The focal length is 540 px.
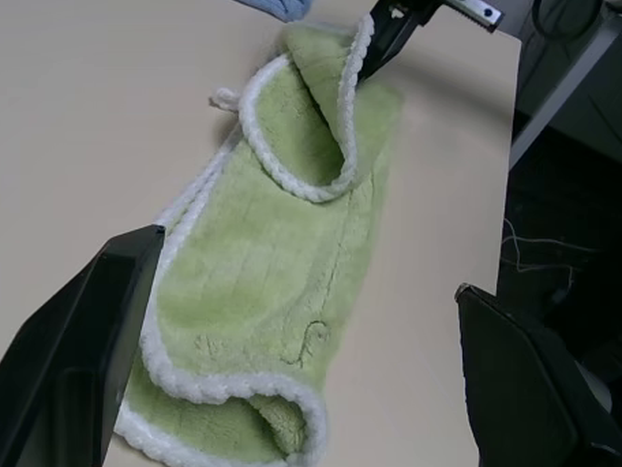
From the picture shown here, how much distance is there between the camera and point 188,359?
7.91 inches

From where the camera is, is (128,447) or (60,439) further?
(128,447)

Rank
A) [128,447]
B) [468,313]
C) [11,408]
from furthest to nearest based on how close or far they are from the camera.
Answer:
[128,447] > [468,313] > [11,408]

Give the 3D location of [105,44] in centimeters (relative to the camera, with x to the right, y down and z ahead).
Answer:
(-14.8, -13.6, 38.2)

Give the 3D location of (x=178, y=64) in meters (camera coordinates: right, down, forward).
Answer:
(-0.098, -0.124, 0.394)

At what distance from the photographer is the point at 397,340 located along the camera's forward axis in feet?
0.947

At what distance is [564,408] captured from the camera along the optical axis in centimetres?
8.6

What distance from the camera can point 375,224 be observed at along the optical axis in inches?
12.67

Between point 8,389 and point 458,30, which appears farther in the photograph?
point 458,30

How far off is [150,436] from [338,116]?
220 millimetres

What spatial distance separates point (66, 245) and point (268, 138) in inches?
5.24

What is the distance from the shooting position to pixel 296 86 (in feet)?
1.201

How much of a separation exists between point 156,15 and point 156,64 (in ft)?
0.237

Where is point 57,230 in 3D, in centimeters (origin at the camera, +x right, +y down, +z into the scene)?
(-12.5, -0.2, 26.1)

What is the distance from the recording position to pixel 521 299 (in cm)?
143.1

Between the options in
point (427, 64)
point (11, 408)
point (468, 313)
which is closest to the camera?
point (11, 408)

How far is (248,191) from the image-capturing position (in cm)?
29.3

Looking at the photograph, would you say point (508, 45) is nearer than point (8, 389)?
No

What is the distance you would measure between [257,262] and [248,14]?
30.6 centimetres

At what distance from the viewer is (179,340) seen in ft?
0.703

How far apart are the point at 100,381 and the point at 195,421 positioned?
14.6 centimetres

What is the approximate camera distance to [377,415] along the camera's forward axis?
254mm

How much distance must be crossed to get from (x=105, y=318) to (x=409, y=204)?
308mm
